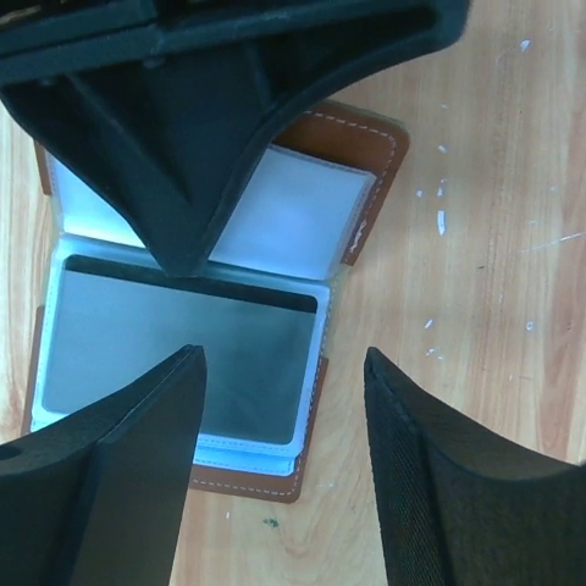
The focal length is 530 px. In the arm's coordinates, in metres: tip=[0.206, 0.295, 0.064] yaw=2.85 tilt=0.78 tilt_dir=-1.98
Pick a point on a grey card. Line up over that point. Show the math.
Grey card: at (241, 322)
Going straight down, the gripper lands at: (273, 338)
Error right in the image ≈ -0.011 m
Error up in the image ≈ 0.006 m
Image right, in the arm's axes = (cos(yaw), sin(yaw)) = (cos(2.85), sin(2.85)) = (-0.958, 0.287)
Image up, in the arm's axes = (-sin(yaw), cos(yaw)) = (-0.287, -0.958)
Move = error right · image right + error up · image up = -0.011 · (-0.958, 0.287) + 0.006 · (-0.287, -0.958) = (0.009, -0.009) m
New position = tip + move = (0.206, 0.295) + (0.009, -0.009) = (0.215, 0.286) m
Length of the move = √(0.009² + (-0.009)²) = 0.013 m
Lined up before the move (within 0.02 m)? 0.013 < 0.02, so yes
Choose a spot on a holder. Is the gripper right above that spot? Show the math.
Holder: at (288, 214)
Going straight down, the gripper lands at: (273, 338)
Error right in the image ≈ 0.004 m
Error up in the image ≈ 0.042 m
Image right, in the arm's axes = (cos(yaw), sin(yaw)) = (cos(2.85), sin(2.85)) = (-0.958, 0.287)
Image up, in the arm's axes = (-sin(yaw), cos(yaw)) = (-0.287, -0.958)
Move = error right · image right + error up · image up = 0.004 · (-0.958, 0.287) + 0.042 · (-0.287, -0.958) = (-0.016, -0.039) m
New position = tip + move = (0.206, 0.295) + (-0.016, -0.039) = (0.190, 0.256) m
Length of the move = √((-0.016)² + (-0.039)²) = 0.042 m
Lined up (within 0.02 m)? 0.042 ≥ 0.02, so no
